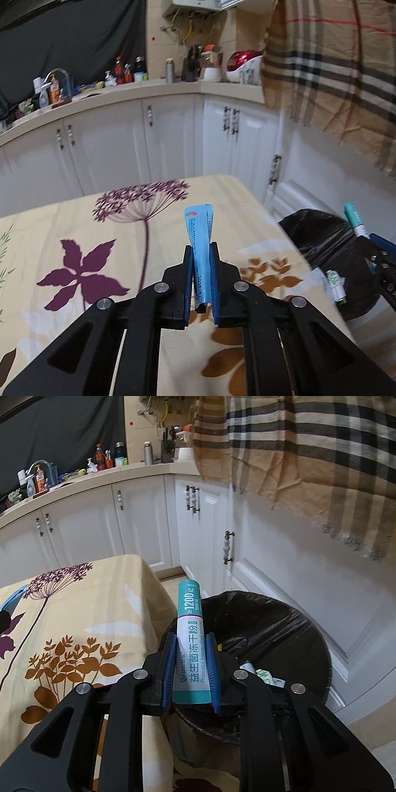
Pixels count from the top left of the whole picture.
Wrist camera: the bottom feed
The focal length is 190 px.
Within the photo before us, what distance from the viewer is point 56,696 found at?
12.8cm

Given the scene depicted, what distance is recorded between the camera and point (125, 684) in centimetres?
6.7

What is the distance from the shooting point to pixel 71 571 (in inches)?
12.05

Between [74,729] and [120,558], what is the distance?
1.079 feet

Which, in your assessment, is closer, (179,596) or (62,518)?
(179,596)

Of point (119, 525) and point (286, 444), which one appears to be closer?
point (286, 444)

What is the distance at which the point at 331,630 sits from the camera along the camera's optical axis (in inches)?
11.88

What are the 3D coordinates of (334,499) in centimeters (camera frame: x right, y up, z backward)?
(19.0, 12.9, -18.4)

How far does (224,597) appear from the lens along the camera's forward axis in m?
0.355

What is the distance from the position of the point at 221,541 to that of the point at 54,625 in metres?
0.574

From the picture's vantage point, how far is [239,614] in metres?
0.367

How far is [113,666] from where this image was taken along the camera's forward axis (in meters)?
0.162

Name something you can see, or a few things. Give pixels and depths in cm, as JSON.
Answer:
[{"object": "teal-and-white probiotic stick pack", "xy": [191, 640], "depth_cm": 11.6}]

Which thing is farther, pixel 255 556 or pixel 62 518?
pixel 62 518

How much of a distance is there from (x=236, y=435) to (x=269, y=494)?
0.588 feet

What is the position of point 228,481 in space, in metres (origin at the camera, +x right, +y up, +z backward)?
(0.081, 0.289, -0.415)

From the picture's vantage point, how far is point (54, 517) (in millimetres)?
753

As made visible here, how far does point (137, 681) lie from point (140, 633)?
13.2 centimetres
